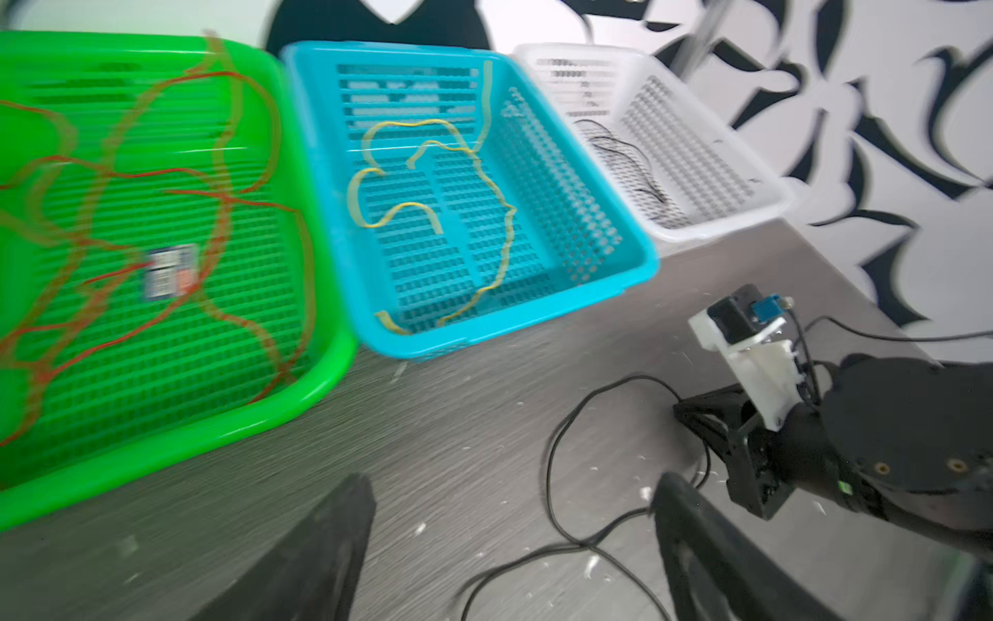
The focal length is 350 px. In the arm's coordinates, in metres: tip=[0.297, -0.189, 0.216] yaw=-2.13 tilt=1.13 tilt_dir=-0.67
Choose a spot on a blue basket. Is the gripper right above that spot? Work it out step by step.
Blue basket: at (411, 272)
Going straight down, the gripper lands at: (446, 546)
Gap right in the picture ≈ -0.058 m
Gap up in the picture ≈ 0.219 m
Picture right, in the arm's axes = (cos(yaw), sin(yaw)) = (cos(-2.13), sin(-2.13)) = (-0.531, -0.848)
Picture up, in the arm's axes = (-sin(yaw), cos(yaw)) = (0.848, -0.531)
Move = gap right × picture right + gap up × picture up = -0.058 × (-0.531, -0.848) + 0.219 × (0.848, -0.531) = (0.217, -0.067) m
Goal = tip + move = (0.297, -0.189) + (0.217, -0.067) = (0.514, -0.256) m
Distance to move = √(0.217² + (-0.067)²) = 0.227 m
Lined up (within 0.02 m)? 0.227 ≥ 0.02, so no
